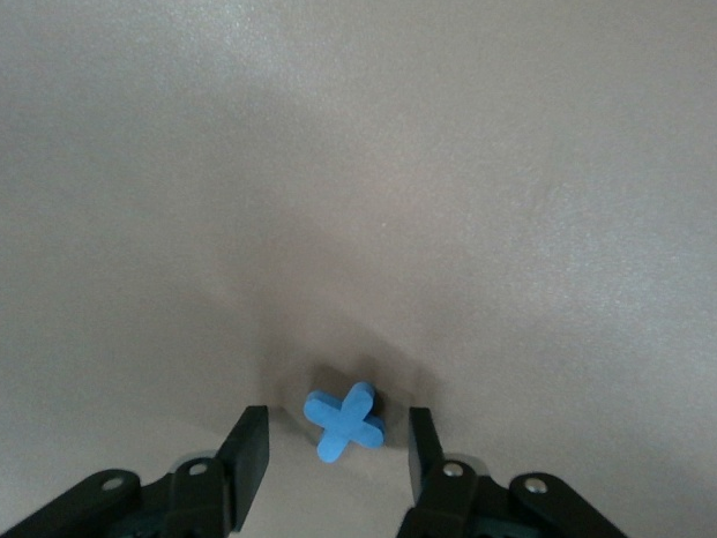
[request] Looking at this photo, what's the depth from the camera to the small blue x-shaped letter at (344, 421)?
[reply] About 5.8 inches.
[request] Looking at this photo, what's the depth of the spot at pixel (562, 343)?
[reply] About 5.9 inches.
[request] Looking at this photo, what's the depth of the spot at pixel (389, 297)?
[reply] About 5.9 inches.
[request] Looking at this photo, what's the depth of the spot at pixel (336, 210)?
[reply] About 5.8 inches.
